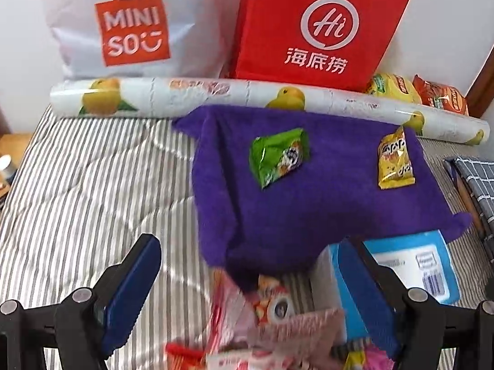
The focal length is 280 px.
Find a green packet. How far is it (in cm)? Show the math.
Location: (276, 155)
Edge pixels: (268, 136), (290, 171)
Span in the image = √((290 − 268)² + (171 − 136)²) = 41 px
Actual span ≈ 4.9 cm
Depth = focal length × actual span / span in the image = 280 × 4.9 / 41 = 33.5 cm
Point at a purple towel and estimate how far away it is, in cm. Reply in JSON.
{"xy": [276, 229], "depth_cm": 29.6}
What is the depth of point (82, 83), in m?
0.31
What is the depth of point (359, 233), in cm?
31.3
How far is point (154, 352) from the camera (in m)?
0.19
